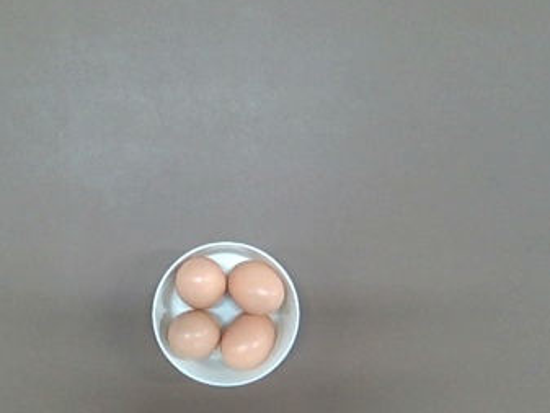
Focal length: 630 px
Check whether the bowl at (206, 371) measures more than 6.9 in from side to side. Answer: no
Compute the depth of the bowl at (206, 371) in camera coordinates. Measure in inches. Answer: approx. 21 in
How far is the brown egg at (247, 343) from where the picture was taken? Measure in inches. Answer: approx. 20 in
